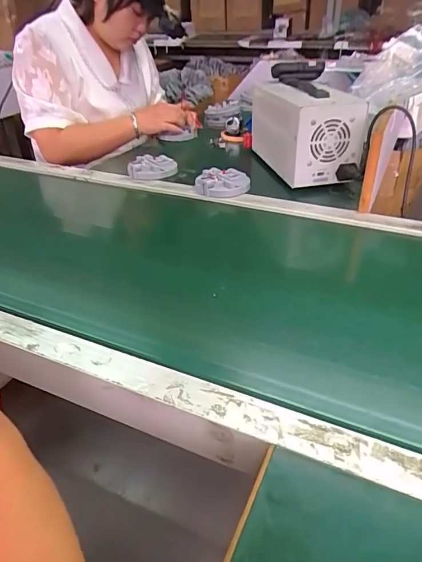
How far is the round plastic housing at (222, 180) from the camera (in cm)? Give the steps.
Edges: (194, 182), (250, 184)
True size ≈ 10.6 cm
Size in the image = √((250 − 194)² + (184 − 182)²) = 56 px
Focal length ≈ 420 px
Depth = focal length × true size / size in the image = 420 × 10.6 / 56 = 79.5 cm
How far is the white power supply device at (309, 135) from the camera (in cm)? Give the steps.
Edges: (251, 133), (366, 133)
True size ≈ 22.9 cm
Size in the image = 366 − 251 = 115 px
Depth = focal length × true size / size in the image = 420 × 22.9 / 115 = 83.6 cm
